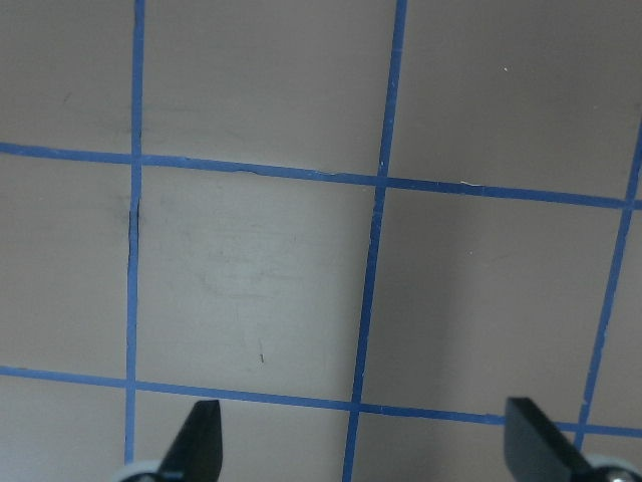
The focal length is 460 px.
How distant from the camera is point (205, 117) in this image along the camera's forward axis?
44.6 cm

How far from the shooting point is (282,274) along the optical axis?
1.545 feet

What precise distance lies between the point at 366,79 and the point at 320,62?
0.151ft

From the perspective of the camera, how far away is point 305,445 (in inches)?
19.79

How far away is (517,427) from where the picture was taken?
0.136 metres

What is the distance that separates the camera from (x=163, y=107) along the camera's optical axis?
0.445m

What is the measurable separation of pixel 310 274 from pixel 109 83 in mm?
267

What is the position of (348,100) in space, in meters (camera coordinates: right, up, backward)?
(0.022, 0.132, -0.440)

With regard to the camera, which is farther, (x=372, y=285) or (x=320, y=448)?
(x=320, y=448)

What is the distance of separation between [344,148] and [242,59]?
0.126 meters

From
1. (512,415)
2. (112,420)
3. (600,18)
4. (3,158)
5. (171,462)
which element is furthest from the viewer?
(112,420)

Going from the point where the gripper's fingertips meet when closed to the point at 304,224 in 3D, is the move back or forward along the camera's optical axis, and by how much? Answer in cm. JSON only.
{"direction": "forward", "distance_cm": 30.1}

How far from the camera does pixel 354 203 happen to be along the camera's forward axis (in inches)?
17.97

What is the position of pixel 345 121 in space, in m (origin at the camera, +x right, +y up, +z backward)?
(0.019, 0.114, -0.443)

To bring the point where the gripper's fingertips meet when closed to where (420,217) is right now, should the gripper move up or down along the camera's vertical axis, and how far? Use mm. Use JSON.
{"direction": "up", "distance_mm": 81}

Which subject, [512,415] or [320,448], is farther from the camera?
[320,448]

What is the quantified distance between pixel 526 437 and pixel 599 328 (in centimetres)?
41.0

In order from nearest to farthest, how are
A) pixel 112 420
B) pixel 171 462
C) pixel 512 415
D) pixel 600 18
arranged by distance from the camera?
pixel 171 462
pixel 512 415
pixel 600 18
pixel 112 420

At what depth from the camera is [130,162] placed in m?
0.455

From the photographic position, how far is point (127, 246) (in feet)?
1.540

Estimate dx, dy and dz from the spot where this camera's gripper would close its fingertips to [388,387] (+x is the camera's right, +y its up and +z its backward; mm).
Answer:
(55, -96, -328)

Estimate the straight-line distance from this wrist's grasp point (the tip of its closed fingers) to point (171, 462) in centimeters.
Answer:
7.0

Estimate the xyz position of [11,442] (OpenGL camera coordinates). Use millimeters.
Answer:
(-348, -224, -511)

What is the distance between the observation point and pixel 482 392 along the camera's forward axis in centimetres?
48.7

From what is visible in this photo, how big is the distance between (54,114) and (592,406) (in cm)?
62.0

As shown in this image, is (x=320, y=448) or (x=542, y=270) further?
(x=320, y=448)

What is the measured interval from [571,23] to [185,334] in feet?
1.575
